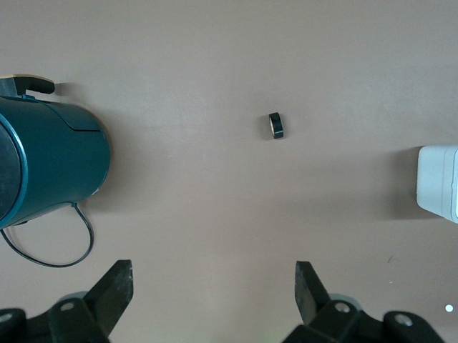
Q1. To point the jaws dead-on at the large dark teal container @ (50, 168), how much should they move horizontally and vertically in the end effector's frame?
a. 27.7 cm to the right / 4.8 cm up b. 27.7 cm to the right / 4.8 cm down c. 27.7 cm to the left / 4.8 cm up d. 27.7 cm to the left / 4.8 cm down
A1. c.

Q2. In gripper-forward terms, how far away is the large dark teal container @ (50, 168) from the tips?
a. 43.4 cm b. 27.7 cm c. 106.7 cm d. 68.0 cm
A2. b.

